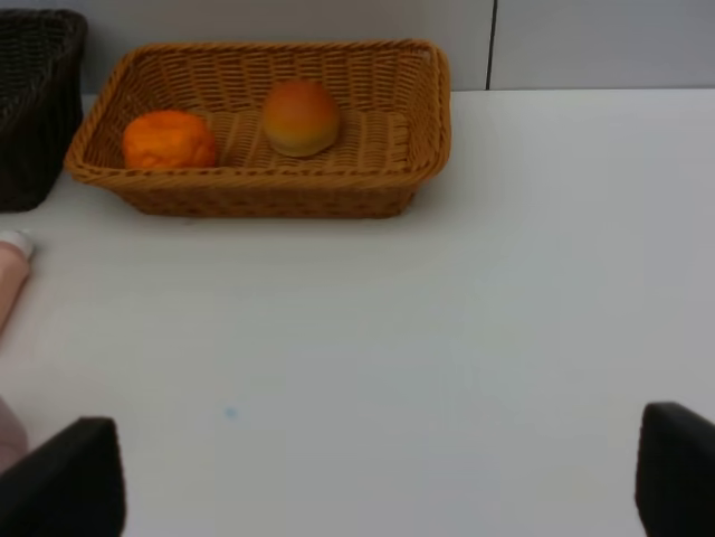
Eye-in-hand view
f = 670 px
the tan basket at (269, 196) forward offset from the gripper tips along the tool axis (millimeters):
398
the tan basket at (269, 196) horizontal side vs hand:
left
